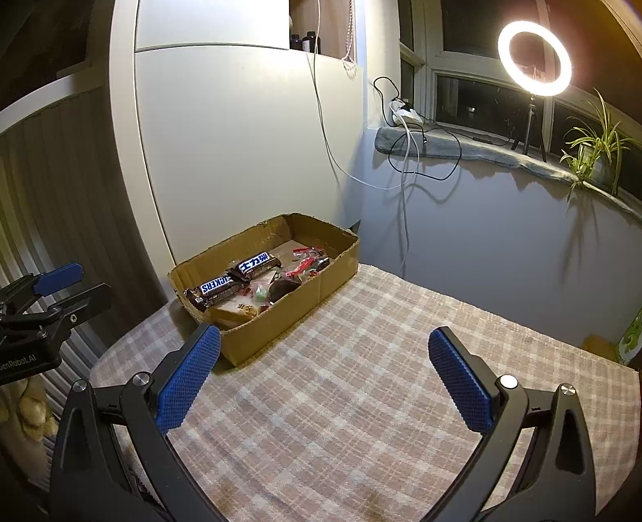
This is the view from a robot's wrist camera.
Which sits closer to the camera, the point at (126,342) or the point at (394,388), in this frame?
The point at (394,388), I think.

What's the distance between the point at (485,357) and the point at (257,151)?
approx 49.4 cm

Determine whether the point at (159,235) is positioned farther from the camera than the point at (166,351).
Yes

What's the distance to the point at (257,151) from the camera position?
It's about 42.8 cm away.

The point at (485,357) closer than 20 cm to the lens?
No

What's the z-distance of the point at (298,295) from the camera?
Approximately 29.9 cm.

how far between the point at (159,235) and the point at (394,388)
About 37.2 cm, straight-line.

